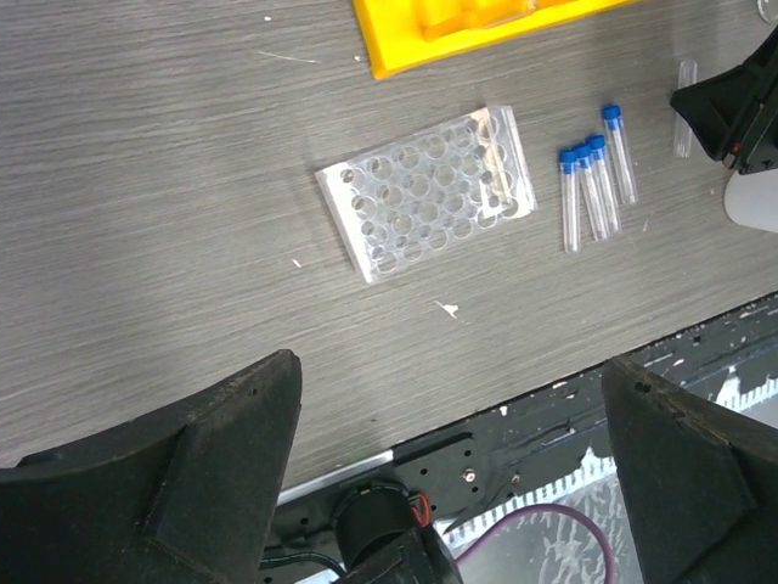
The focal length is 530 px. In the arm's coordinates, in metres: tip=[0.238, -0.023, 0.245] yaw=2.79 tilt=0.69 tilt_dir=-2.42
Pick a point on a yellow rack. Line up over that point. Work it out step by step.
Yellow rack: pixel (417, 31)
Spot straight below the gripper: (327, 233)
Error right in the image ~ 0.061 m
Error up in the image ~ 0.128 m
Image right, in the arm's axes = (cos(yaw), sin(yaw)) = (cos(2.79), sin(2.79)) = (-0.939, 0.344)
Image up, in the arm's axes = (-sin(yaw), cos(yaw)) = (-0.344, -0.939)
Move = error right * image right + error up * image up = 0.061 * (-0.939, 0.344) + 0.128 * (-0.344, -0.939) = (-0.101, -0.099) m
Goal = tip + move = (0.238, -0.023) + (-0.101, -0.099) = (0.137, -0.122) m
Length of the move = sqrt((-0.101)**2 + (-0.099)**2) = 0.141 m
Lined up already (within 0.02 m)? 0.141 >= 0.02, so no
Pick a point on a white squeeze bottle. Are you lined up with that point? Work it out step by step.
White squeeze bottle: pixel (774, 201)
Spot straight below the gripper: (327, 233)
Error right in the image ~ 0.367 m
Error up in the image ~ 0.014 m
Image right, in the arm's axes = (cos(yaw), sin(yaw)) = (cos(2.79), sin(2.79)) = (-0.939, 0.344)
Image up, in the arm's axes = (-sin(yaw), cos(yaw)) = (-0.344, -0.939)
Move = error right * image right + error up * image up = 0.367 * (-0.939, 0.344) + 0.014 * (-0.344, -0.939) = (-0.349, 0.113) m
Goal = tip + move = (0.238, -0.023) + (-0.349, 0.113) = (-0.111, 0.090) m
Length of the move = sqrt((-0.349)**2 + 0.113**2) = 0.367 m
Lined up (within 0.02 m)? 0.367 >= 0.02, so no
